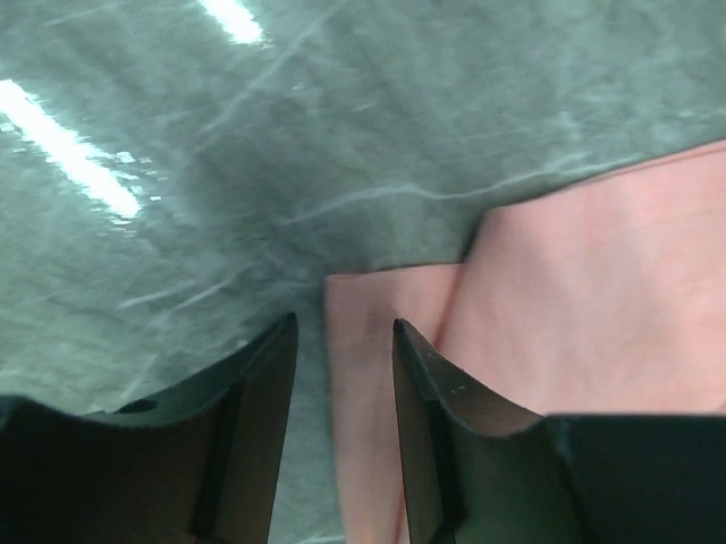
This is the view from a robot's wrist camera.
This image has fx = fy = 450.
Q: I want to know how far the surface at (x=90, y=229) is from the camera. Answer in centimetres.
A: 12.5 cm.
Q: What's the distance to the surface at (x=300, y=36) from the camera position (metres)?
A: 0.120 m.
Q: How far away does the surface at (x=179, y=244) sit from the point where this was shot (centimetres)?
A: 13.2 cm.
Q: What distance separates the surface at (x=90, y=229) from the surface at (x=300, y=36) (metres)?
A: 0.080 m.
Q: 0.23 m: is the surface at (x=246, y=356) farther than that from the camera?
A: No.
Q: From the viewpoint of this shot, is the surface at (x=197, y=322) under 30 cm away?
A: Yes.
